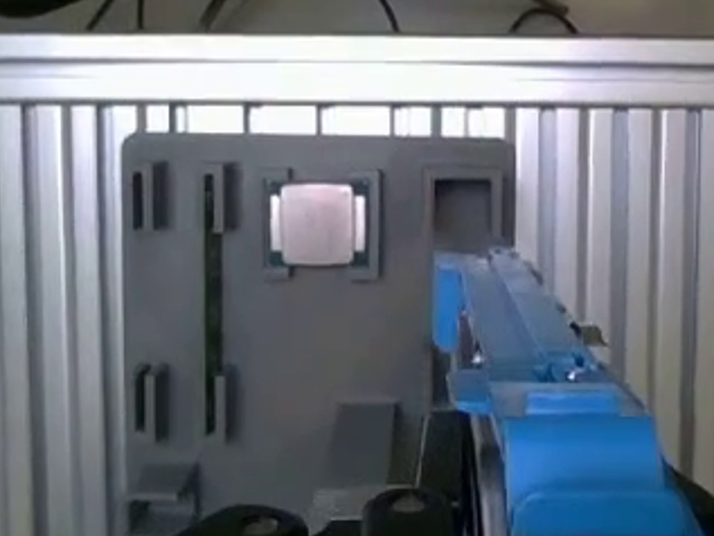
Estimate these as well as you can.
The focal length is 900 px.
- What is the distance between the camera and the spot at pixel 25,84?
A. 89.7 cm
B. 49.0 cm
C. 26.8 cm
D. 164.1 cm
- B. 49.0 cm
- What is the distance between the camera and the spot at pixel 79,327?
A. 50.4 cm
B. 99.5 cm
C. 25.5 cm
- A. 50.4 cm
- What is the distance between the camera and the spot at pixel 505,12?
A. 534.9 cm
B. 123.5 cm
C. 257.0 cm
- B. 123.5 cm
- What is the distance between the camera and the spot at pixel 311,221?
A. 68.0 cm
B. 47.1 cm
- B. 47.1 cm
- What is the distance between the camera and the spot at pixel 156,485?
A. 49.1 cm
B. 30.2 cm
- A. 49.1 cm
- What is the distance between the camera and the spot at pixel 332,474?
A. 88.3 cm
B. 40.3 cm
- B. 40.3 cm
